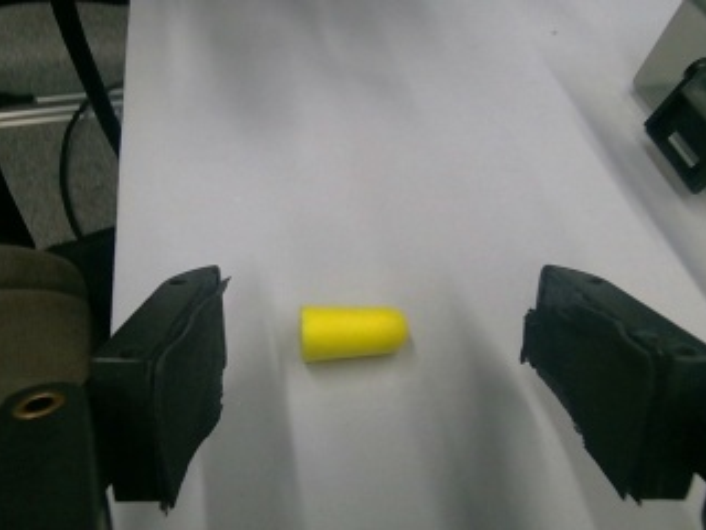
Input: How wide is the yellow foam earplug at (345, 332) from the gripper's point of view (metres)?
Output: Approx. 0.011 m
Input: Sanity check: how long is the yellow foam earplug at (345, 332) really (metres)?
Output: Approx. 0.024 m
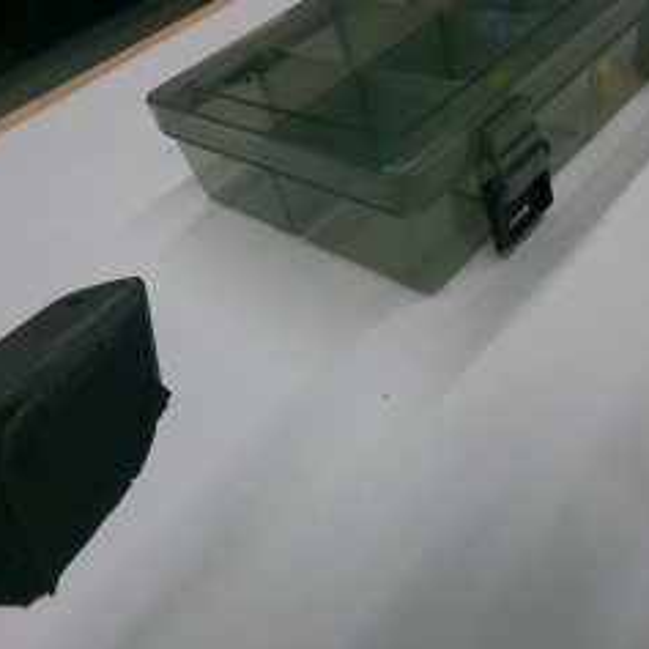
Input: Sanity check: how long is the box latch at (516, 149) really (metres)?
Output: Approx. 0.041 m
